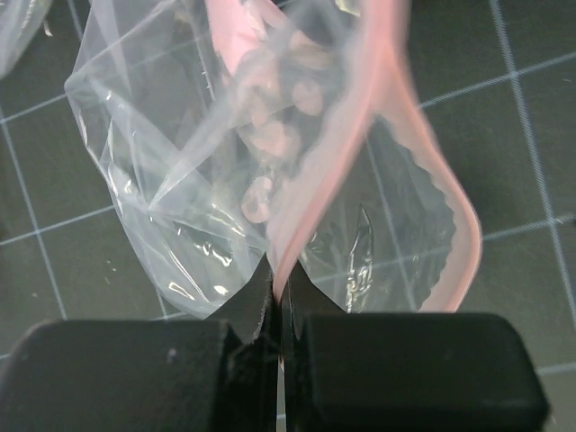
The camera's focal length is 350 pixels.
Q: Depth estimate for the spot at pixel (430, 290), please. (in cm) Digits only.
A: 27.1
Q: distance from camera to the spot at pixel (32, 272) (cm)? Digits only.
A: 33.6
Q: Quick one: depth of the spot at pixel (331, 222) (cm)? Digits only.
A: 27.8
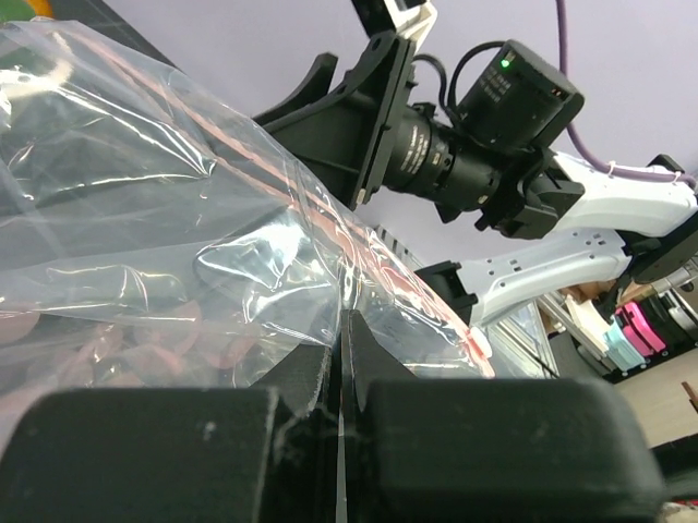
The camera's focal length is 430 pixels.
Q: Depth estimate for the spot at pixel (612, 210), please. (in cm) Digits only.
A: 39.8
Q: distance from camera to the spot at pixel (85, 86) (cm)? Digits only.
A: 17.6
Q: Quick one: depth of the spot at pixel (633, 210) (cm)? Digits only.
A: 40.9
